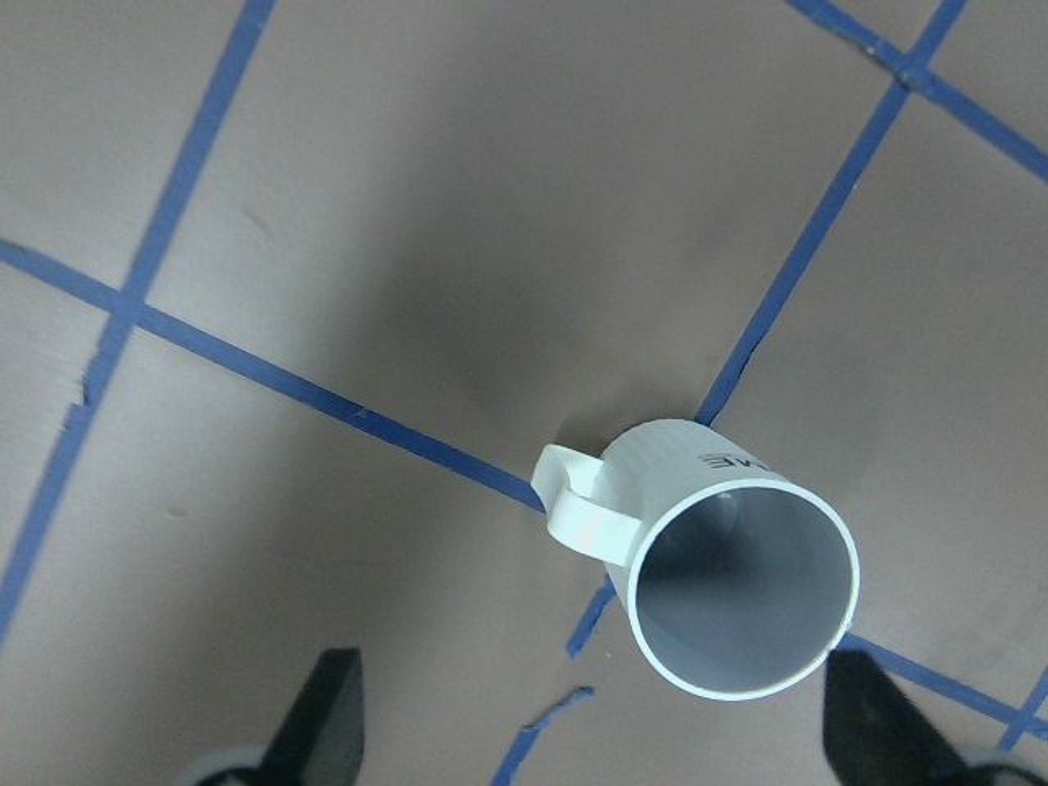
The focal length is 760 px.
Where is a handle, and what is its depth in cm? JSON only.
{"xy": [601, 533], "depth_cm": 26.4}
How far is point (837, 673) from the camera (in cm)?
13.9
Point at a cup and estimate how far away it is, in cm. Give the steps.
Pixel: (732, 565)
Edge pixels: (624, 432), (809, 674)
Size in the image = √((809 − 624)² + (674 − 432)²) = 305 px
Actual size ≈ 12.0 cm
Depth = focal length × actual size / size in the image = 760 × 12.0 / 305 = 29.9 cm
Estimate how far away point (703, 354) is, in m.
0.34
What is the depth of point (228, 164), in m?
0.30
